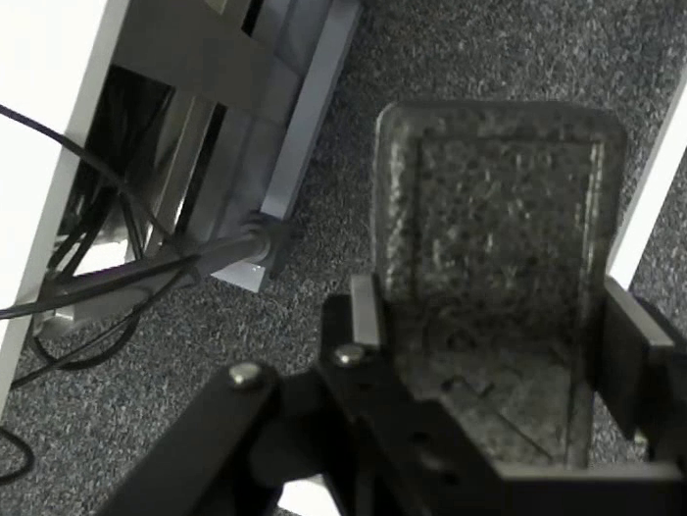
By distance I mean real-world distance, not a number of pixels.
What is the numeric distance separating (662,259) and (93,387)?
98.5 centimetres

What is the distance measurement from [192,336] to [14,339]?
0.789 meters

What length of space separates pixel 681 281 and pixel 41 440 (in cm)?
113.1

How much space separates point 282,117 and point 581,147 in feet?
2.940

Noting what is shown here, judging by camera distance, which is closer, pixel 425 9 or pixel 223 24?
pixel 223 24

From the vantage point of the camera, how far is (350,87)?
1084 millimetres

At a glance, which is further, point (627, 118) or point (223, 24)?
point (627, 118)

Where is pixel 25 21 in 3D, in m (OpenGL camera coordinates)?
(-0.171, 0.128, -0.359)

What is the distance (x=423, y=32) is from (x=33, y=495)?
3.519 ft

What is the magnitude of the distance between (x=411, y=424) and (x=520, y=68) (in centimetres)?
103.2

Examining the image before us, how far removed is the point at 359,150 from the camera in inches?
43.08

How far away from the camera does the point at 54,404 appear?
48.17 inches

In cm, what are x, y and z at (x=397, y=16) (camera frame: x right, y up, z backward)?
(8.7, 38.8, -106.1)

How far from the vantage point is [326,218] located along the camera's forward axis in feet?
3.654

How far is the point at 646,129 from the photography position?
1.026m

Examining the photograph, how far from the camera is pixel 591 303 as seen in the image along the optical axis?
15.0 cm

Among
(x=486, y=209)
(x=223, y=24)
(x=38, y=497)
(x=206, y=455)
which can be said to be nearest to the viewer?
(x=206, y=455)

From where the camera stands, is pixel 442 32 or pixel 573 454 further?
pixel 442 32

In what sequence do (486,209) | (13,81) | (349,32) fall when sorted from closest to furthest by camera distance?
(486,209) < (13,81) < (349,32)

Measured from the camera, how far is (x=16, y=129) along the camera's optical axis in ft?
1.195

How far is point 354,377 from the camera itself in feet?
0.382

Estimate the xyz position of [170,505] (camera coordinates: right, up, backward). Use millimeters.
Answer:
(-23, -33, -92)

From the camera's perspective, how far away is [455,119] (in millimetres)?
144
